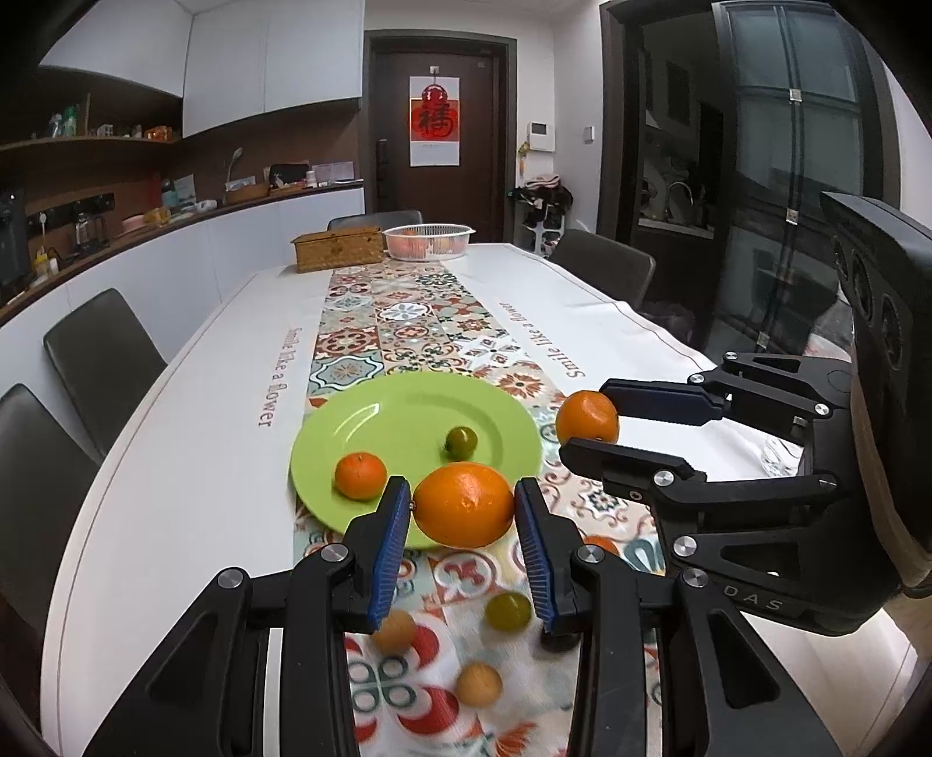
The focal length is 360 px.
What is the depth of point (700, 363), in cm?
47.3
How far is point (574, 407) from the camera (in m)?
0.149
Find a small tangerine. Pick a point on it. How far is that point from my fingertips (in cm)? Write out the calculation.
Where the fingertips would meet: pixel (461, 488), depth ≈ 13.1 cm
Small tangerine: pixel (360, 475), depth ≈ 25.4 cm
Forward = object depth - fingertip depth = 25.4 - 13.1 = 12.3 cm
Right of the fingertips ≈ -7.5 cm
Down from the fingertips ≈ 2.5 cm
Straight-line distance = √(forward² + right² + down²) = √(12.3² + (-7.5)² + 2.5²) = 14.6 cm
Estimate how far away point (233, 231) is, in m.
1.481
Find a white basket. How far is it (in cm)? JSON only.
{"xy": [429, 239], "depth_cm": 88.8}
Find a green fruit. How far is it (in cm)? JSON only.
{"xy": [462, 441], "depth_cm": 29.9}
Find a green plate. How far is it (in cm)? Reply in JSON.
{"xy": [408, 408], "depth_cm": 36.8}
